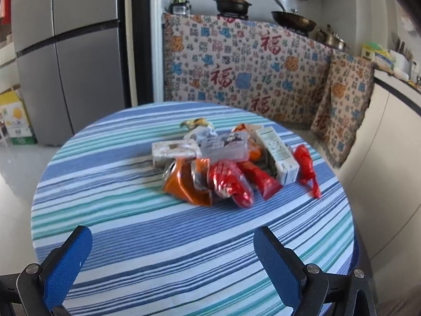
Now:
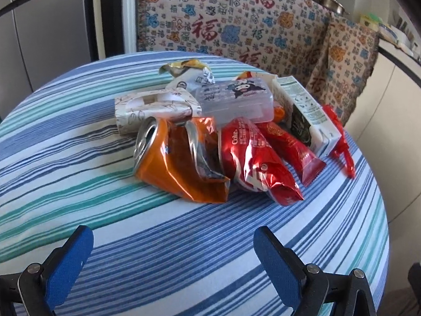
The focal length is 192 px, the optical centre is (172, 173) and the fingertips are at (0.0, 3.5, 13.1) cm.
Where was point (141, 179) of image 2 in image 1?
[166, 191]
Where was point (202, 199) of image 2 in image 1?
[198, 203]
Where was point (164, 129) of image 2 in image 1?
[179, 165]
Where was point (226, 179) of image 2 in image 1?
[209, 191]
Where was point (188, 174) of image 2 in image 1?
[190, 188]
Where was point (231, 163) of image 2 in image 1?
[212, 183]
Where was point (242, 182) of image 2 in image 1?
[217, 192]
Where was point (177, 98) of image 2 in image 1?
[189, 146]
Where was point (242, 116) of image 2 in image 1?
[225, 157]
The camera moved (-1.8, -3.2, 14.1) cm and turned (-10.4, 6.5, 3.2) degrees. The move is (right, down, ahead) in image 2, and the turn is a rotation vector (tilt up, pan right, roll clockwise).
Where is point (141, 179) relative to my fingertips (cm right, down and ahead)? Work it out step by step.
Match in image 1: (166, 191)
Lens distortion: small
Corrected for the turn = (166, 191) rotated by (10.4, -6.5, -3.2) degrees = (144, 157)
Shift in y = 157 - 179 = -22 px
Pixels from centre = 157 - 173 = -16 px
Depth = (focal length * move down - pixels from centre * move ahead) / shift = (192 * (-3.2) - (-16) * 14.1) / (-22) = (-614.4 - (-225.6)) / (-22) = -388.8 / (-22) = 17.7 cm
Right of the camera = (x - centre x) * depth / focal length = (141 - 172) * 17.7 / 192 = -2.9 cm
Down from the camera = (y - centre y) * depth / focal length = (179 - 173) * 17.7 / 192 = 0.6 cm
Offset = (right, down, depth) - fingertips = (-2.9, 0.6, 17.7) - (0.0, 3.5, 13.1) = (-2.9, -2.9, 4.6) cm
Between the fingers? no
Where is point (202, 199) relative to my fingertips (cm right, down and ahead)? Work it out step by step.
Match in image 1: (198, 203)
Lens distortion: small
Corrected for the turn = (198, 203) rotated by (10.4, -6.5, -3.2) degrees = (176, 167)
Shift in y = 167 - 199 = -32 px
Pixels from centre = 167 - 173 = -6 px
Depth = (focal length * move down - pixels from centre * move ahead) / shift = (192 * (-3.2) - (-6) * 14.1) / (-32) = (-614.4 - (-84.6)) / (-32) = -529.8 / (-32) = 16.6 cm
Right of the camera = (x - centre x) * depth / focal length = (202 - 172) * 16.6 / 192 = 2.6 cm
Down from the camera = (y - centre y) * depth / focal length = (199 - 173) * 16.6 / 192 = 2.2 cm
Offset = (right, down, depth) - fingertips = (2.6, 2.2, 16.6) - (0.0, 3.5, 13.1) = (2.6, -1.3, 3.5) cm
Between the fingers? no
